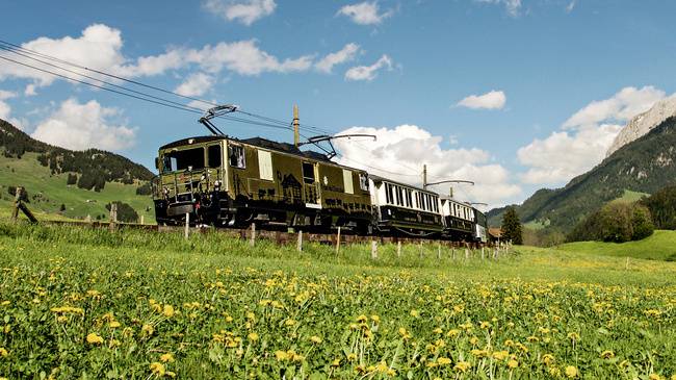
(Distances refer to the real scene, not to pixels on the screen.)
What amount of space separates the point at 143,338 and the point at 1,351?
128cm

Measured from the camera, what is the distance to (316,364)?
12.1 ft

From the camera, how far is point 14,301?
5.50 meters

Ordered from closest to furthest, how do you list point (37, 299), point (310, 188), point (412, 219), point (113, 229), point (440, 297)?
point (37, 299), point (440, 297), point (113, 229), point (310, 188), point (412, 219)

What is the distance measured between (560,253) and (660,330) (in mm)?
58495

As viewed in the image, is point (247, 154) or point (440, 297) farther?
point (247, 154)

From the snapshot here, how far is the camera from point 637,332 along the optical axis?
21.7ft

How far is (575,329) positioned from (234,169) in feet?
57.0

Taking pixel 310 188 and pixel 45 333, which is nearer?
pixel 45 333

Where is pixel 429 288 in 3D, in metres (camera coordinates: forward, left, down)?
(9.79, -1.78, 1.93)

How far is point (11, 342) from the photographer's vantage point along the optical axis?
399cm

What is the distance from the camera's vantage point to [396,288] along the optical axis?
947 cm

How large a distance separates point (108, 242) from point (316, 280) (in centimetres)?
1169

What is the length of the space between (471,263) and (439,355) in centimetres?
2888

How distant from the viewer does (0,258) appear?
10219 mm

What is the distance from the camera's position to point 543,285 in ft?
45.0

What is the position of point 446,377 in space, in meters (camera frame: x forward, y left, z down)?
(3.69, -0.80, 1.38)

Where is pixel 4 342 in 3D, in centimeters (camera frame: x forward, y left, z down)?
(391, 260, 119)

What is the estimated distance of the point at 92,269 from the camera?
9086mm

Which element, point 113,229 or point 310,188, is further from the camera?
point 310,188

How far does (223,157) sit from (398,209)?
1809cm

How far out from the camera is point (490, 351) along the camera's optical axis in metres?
4.37

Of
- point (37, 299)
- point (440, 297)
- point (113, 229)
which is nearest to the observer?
point (37, 299)
